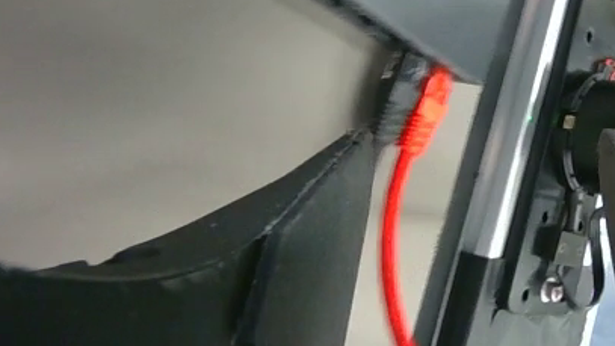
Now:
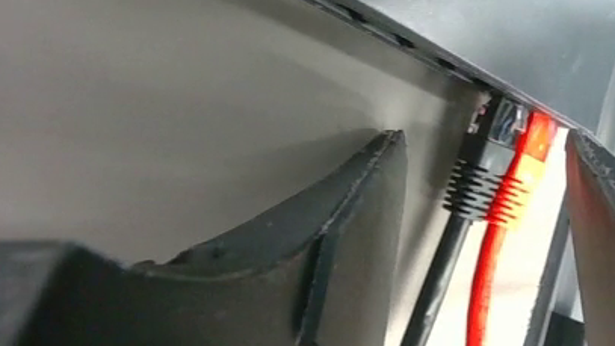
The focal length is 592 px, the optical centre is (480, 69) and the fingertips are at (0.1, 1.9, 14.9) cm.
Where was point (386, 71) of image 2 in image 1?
[320, 24]
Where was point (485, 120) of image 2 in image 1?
[396, 68]
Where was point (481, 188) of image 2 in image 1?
[391, 117]
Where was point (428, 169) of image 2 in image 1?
[351, 104]
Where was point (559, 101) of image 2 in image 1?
[455, 58]
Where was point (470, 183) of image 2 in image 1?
[382, 113]
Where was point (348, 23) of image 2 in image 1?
out of view
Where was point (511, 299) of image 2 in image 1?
[418, 224]
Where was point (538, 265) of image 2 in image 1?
[444, 198]
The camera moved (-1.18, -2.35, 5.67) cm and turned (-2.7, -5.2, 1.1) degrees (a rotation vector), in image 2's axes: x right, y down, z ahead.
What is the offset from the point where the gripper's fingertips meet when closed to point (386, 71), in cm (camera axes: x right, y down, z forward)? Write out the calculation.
In image 1: (320, 24)
Lens distortion: small
Corrected for the turn = (320, 24) rotated by (2.7, 5.2, -1.1) degrees = (375, 0)
Disparity in y = 0 - 71 = -71 px
Pixels from centre = 0 - 69 = -69 px
Depth = (focal length · move down - pixels from centre · move ahead) / disparity = (592 · (-2.35) - (-69) · 5.67) / (-71) = (-1391.2 - (-391.23)) / (-71) = -999.97 / (-71) = 14.1 cm
Right of the camera = (x - centre x) · depth / focal length = (386 - 480) · 14.1 / 592 = -2.2 cm
Down from the camera = (y - centre y) · depth / focal length = (71 - 69) · 14.1 / 592 = 0.0 cm
Offset = (right, down, depth) - fingertips = (-2.2, 0.0, 14.1) - (0.1, 1.9, 14.9) = (-2.3, -1.9, -0.8) cm
Between the fingers? no
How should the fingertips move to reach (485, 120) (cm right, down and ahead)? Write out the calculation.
In image 1: (396, 68)
Lens distortion: small
Corrected for the turn = (396, 68) rotated by (2.7, 5.2, -1.1) degrees = (450, 41)
Disparity in y = 41 - 120 = -79 px
Pixels from centre = 41 - 69 = -28 px
Depth = (focal length · move down - pixels from centre · move ahead) / disparity = (592 · (-2.35) - (-28) · 5.67) / (-79) = (-1391.2 - (-158.76)) / (-79) = -1232.44 / (-79) = 15.6 cm
Right of the camera = (x - centre x) · depth / focal length = (485 - 480) · 15.6 / 592 = 0.1 cm
Down from the camera = (y - centre y) · depth / focal length = (120 - 69) · 15.6 / 592 = 1.3 cm
Offset = (right, down, depth) - fingertips = (0.1, 1.3, 15.6) - (0.1, 1.9, 14.9) = (0.0, -0.6, 0.7) cm
Between the fingers? maybe
